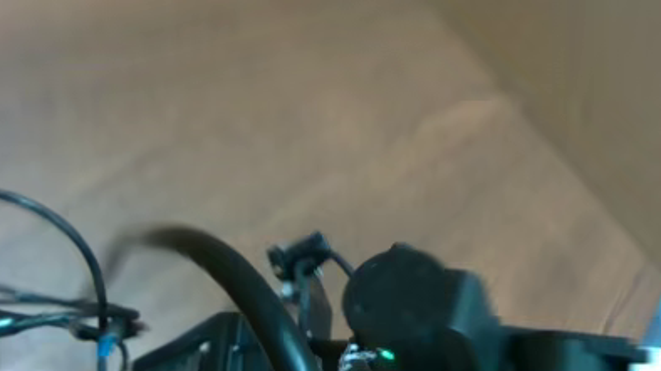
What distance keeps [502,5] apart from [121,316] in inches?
28.78

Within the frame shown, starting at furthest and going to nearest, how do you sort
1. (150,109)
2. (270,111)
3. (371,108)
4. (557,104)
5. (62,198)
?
1. (557,104)
2. (371,108)
3. (270,111)
4. (150,109)
5. (62,198)

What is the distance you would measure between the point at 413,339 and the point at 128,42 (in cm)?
50.5

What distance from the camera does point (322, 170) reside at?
0.651m

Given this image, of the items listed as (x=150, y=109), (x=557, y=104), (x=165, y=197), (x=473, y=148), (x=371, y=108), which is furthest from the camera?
(x=557, y=104)

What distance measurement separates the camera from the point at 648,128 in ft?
2.619

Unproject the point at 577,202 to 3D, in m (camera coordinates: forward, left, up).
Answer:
(0.865, -0.396, -0.027)

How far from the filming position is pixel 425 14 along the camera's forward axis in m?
0.935

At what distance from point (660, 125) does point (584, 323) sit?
1.027 ft

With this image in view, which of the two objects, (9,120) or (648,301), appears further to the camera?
(648,301)

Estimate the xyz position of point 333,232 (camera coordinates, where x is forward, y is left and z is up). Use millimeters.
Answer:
(612, -3, -53)

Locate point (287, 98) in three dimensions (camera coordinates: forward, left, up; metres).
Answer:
(0.684, 0.053, 0.109)

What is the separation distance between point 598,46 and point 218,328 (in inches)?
28.84

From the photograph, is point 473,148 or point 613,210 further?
point 613,210

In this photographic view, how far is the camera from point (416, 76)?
83.4 centimetres

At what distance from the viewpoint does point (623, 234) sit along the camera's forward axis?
0.876m

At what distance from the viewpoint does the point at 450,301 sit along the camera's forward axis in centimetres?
25.7

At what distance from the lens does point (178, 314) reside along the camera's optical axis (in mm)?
487

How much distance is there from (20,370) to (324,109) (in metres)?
0.439

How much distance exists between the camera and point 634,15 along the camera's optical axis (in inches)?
29.62

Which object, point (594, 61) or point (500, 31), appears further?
point (500, 31)

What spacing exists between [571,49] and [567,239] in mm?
290

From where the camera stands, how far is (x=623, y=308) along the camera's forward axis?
782mm
